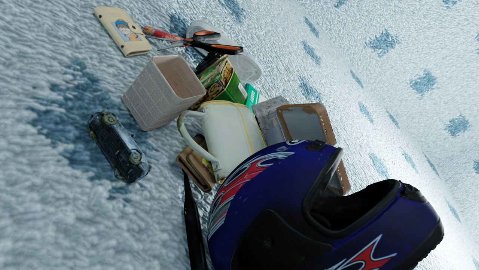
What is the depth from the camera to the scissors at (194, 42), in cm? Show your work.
Opposite edges: (158, 49), (242, 54)
Actual size across the view: about 19.6 cm
Size in the image = sqrt((242 - 158)^2 + (54 - 49)^2) = 84 px
Focal length: about 340 px
Depth = focal length * actual size / size in the image = 340 * 19.6 / 84 = 79.3 cm
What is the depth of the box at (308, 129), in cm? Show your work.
Opposite edges: (252, 106), (349, 191)
Actual size across the view: about 26.5 cm
Size in the image = sqrt((349 - 252)^2 + (191 - 106)^2) = 129 px
Depth = focal length * actual size / size in the image = 340 * 26.5 / 129 = 69.8 cm
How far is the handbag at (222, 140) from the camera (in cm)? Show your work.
Opposite edges: (184, 111), (232, 171)
Actual size across the view: about 14.4 cm
Size in the image = sqrt((232 - 184)^2 + (171 - 111)^2) = 77 px
Depth = focal length * actual size / size in the image = 340 * 14.4 / 77 = 63.6 cm
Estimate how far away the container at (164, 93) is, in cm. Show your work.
Opposite edges: (131, 114), (189, 66)
Actual size across the view: about 13.5 cm
Size in the image = sqrt((189 - 131)^2 + (114 - 66)^2) = 75 px
Depth = focal length * actual size / size in the image = 340 * 13.5 / 75 = 61.2 cm
